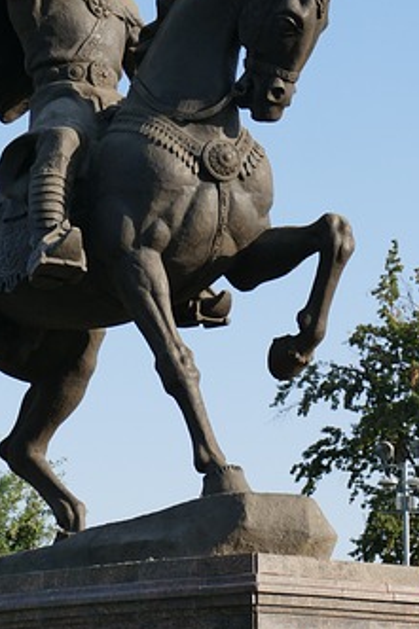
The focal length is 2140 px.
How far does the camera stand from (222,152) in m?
14.5

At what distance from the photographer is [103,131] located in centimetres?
1506

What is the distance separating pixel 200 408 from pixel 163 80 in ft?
7.68

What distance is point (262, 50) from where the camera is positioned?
1441cm

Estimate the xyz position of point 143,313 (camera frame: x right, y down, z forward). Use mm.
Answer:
(-443, -6, 14286)

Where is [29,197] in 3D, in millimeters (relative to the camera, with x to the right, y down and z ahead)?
(-1236, -800, 14671)

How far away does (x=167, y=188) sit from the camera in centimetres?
1435

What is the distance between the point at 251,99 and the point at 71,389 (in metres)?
3.34

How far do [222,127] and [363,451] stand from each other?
25508mm

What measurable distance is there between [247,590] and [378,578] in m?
1.20

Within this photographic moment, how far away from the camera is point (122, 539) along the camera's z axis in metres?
14.1

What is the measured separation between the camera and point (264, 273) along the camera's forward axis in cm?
1493

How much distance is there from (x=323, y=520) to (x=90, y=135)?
3280 mm

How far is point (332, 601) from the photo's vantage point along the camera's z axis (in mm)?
13421

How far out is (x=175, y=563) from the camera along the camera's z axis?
526 inches

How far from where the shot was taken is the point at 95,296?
1520 cm

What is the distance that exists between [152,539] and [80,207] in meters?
2.47

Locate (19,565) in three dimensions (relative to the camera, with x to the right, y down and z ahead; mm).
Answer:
(-1322, 1751, 14869)
